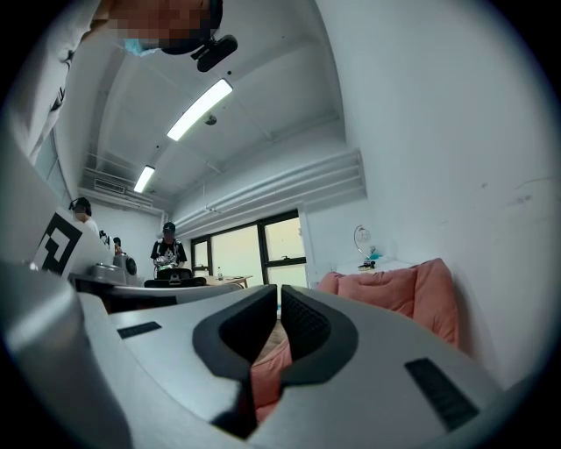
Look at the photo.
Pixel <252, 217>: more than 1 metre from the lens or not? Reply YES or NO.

YES

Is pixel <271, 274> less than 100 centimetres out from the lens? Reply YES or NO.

NO

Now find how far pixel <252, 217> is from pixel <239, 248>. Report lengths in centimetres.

~81.1 centimetres

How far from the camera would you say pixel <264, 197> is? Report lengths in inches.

~87.2 inches

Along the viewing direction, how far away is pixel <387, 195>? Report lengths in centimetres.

~96.7 centimetres

